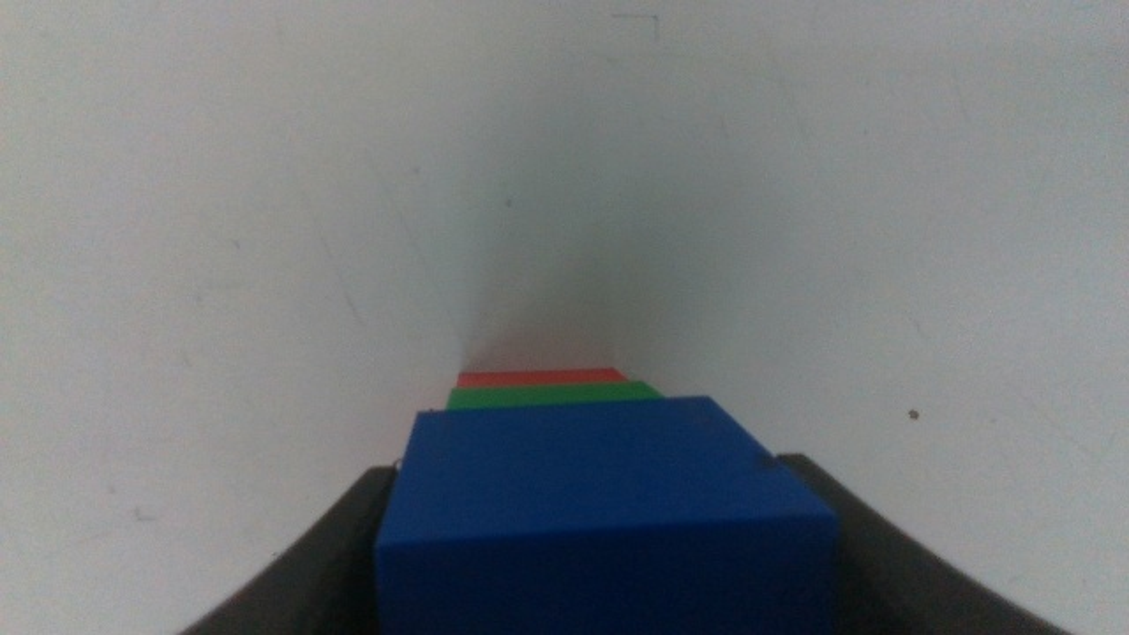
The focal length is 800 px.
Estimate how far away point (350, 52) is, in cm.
24.2
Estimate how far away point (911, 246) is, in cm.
26.5
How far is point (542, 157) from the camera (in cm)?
25.0
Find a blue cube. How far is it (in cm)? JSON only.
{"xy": [593, 517], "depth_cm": 10.3}
